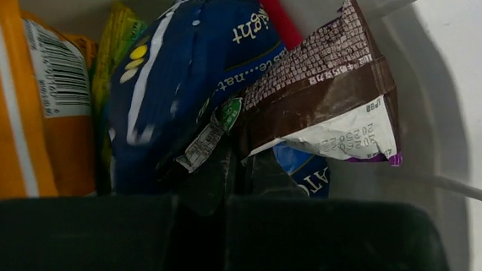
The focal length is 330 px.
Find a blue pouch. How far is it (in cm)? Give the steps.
Pixel: (214, 41)
Edges: (131, 48), (209, 116)
Span in the image = √((209 - 131)² + (116 - 48)²) = 103 px
True span ≈ 4.0 cm
Distance from the camera = focal length · true span / span in the image = 330 · 4.0 / 103 = 12.8 cm
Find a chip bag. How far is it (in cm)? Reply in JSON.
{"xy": [43, 113], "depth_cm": 11.7}
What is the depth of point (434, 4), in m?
0.438
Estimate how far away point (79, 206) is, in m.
0.034
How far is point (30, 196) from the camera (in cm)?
11.2
